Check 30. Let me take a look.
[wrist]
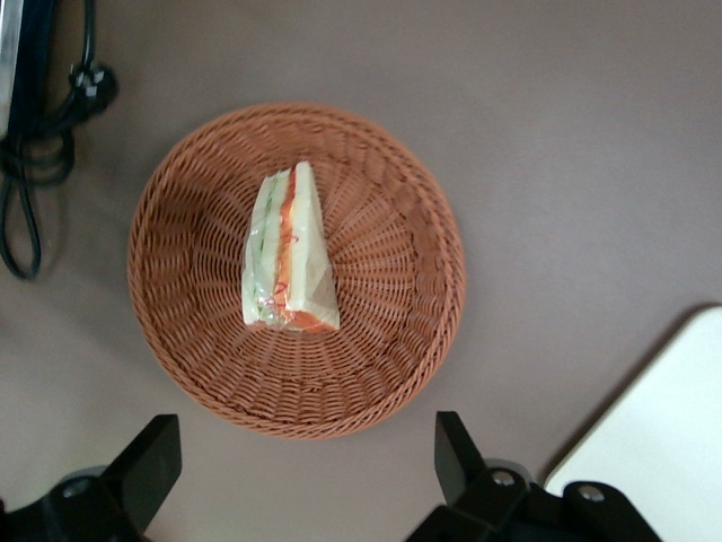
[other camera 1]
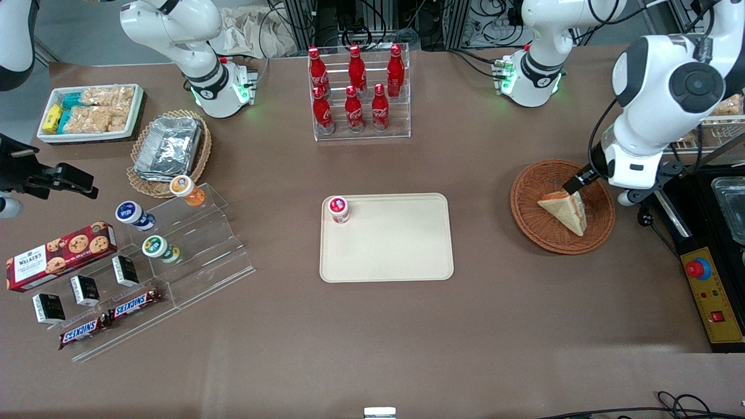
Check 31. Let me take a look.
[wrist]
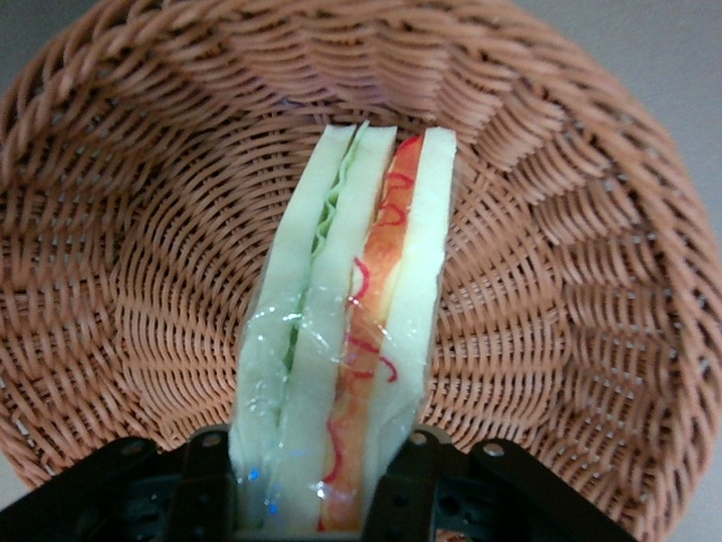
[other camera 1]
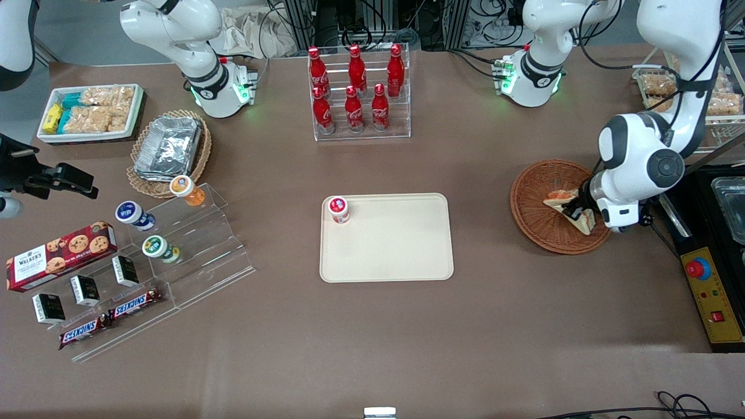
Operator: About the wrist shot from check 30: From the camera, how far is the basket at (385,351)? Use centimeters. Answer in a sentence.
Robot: The basket at (385,351) lies at roughly 42.2 centimetres from the camera.
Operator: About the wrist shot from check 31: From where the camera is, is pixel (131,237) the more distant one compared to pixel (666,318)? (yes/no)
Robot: yes
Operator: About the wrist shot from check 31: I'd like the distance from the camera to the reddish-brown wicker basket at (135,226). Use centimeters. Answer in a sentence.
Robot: The reddish-brown wicker basket at (135,226) lies at roughly 20.1 centimetres from the camera.
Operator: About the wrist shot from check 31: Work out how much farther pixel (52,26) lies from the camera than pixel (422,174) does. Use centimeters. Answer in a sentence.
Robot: The camera's distance to pixel (52,26) is greater than its distance to pixel (422,174) by 4.3 centimetres.
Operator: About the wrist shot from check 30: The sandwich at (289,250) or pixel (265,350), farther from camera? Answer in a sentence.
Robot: Comparing pixel (265,350) and the sandwich at (289,250), the more distant object is pixel (265,350).
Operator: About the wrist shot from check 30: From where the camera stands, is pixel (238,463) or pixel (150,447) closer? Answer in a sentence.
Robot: Between pixel (238,463) and pixel (150,447), the one closer to the camera is pixel (150,447).
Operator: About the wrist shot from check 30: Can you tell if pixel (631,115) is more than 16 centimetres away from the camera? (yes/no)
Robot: yes
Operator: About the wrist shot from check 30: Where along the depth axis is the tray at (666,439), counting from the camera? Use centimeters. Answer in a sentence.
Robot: Looking through the camera, the tray at (666,439) is about 42.3 centimetres away.
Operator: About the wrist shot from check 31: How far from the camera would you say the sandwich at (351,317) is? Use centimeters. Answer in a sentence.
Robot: Looking through the camera, the sandwich at (351,317) is about 12.2 centimetres away.
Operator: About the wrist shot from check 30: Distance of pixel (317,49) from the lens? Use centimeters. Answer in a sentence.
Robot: Pixel (317,49) appears at a camera distance of 38.7 centimetres.
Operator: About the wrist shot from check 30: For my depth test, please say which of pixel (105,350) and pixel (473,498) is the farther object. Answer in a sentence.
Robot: When pixel (105,350) and pixel (473,498) are compared by camera distance, the farther is pixel (105,350).
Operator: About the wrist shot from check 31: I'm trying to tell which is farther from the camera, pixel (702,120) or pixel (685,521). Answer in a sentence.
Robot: Between pixel (702,120) and pixel (685,521), the more distant from the lens is pixel (685,521).
